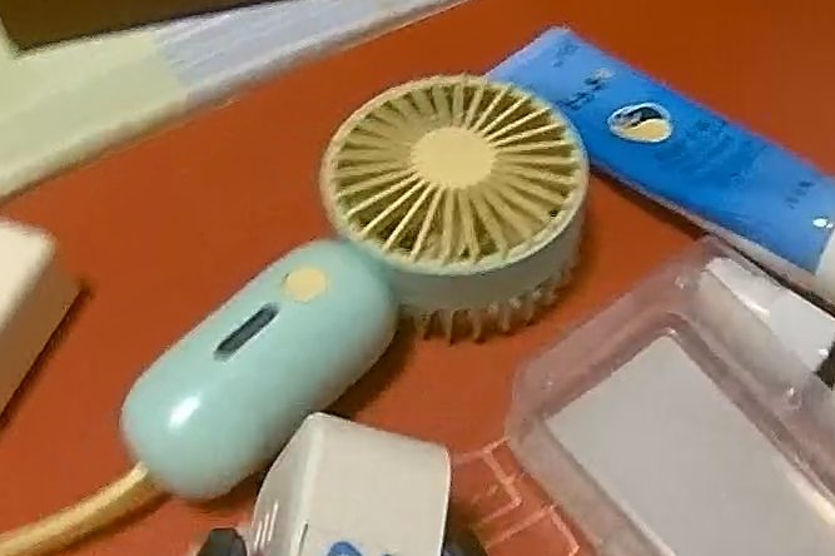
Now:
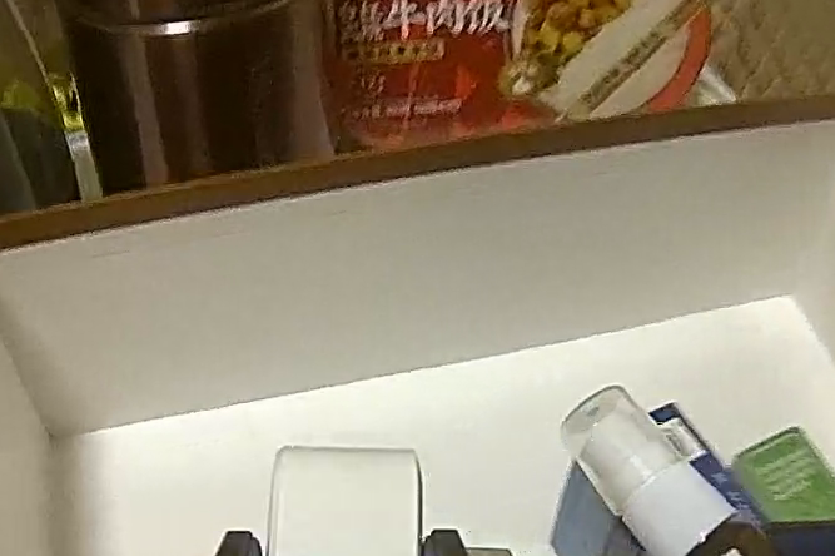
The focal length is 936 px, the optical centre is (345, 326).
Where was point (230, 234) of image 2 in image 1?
out of view
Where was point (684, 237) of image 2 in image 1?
out of view
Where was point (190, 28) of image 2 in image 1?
out of view
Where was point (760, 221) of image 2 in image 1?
out of view
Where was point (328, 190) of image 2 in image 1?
out of view
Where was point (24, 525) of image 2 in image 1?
out of view
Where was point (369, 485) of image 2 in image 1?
moved
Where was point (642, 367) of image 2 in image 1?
out of view
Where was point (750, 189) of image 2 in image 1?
out of view
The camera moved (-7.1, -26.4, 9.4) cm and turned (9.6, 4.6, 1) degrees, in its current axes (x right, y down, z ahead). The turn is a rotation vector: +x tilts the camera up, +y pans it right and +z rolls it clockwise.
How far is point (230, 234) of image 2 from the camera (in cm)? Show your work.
Same point in image 1: out of view, so can't triangulate
Estimated depth ≈ 30.2 cm
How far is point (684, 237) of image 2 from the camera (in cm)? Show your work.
Same point in image 1: out of view, so can't triangulate
Estimated depth ≈ 35.1 cm
